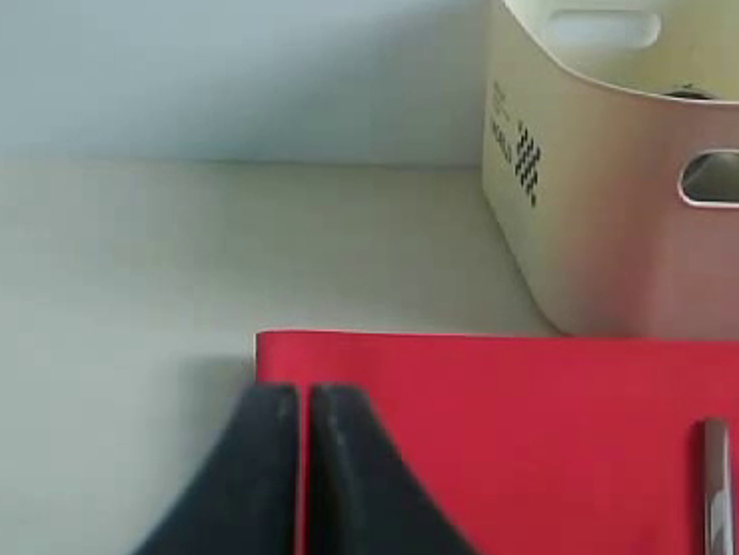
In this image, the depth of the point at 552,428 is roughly 45 centimetres.
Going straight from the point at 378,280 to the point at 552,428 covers 16 centimetres.
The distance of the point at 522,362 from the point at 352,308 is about 10 centimetres.
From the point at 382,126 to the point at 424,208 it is 7 centimetres.
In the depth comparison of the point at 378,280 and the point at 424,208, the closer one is the point at 378,280.
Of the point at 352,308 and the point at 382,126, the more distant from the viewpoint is the point at 382,126.
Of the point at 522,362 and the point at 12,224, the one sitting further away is the point at 12,224.
